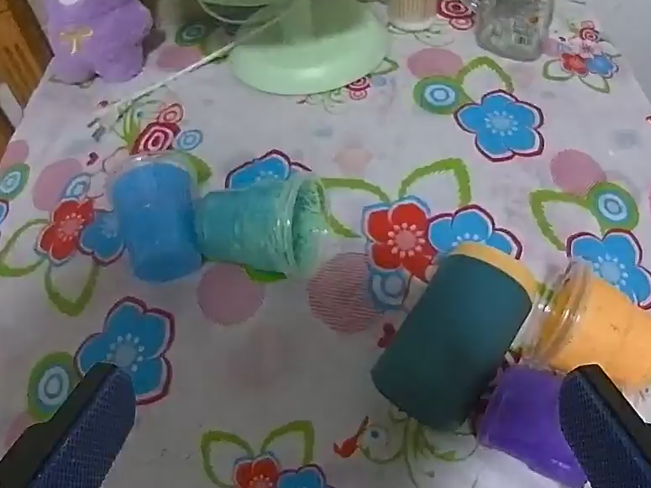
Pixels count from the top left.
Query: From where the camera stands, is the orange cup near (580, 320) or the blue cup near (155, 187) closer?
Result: the orange cup
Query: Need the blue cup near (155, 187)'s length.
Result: ~9.6 cm
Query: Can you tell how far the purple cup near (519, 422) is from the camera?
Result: ~25.8 cm
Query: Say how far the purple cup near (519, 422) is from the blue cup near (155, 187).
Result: ~29.1 cm
